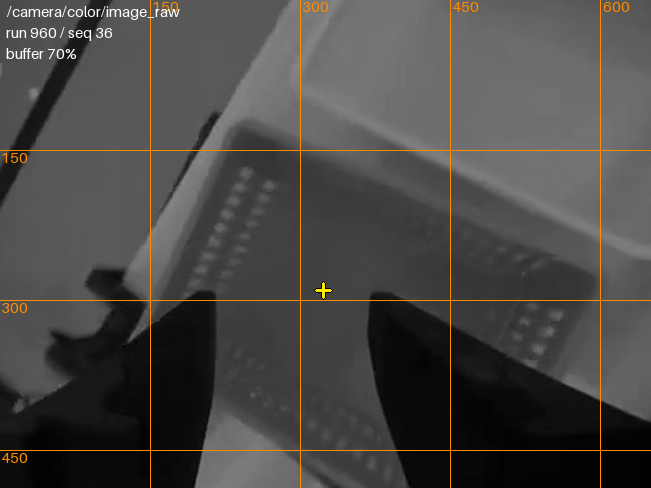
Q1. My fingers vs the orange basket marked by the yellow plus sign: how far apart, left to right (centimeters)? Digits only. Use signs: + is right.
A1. 2.5

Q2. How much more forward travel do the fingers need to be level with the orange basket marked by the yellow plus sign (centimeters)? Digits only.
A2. 14.4

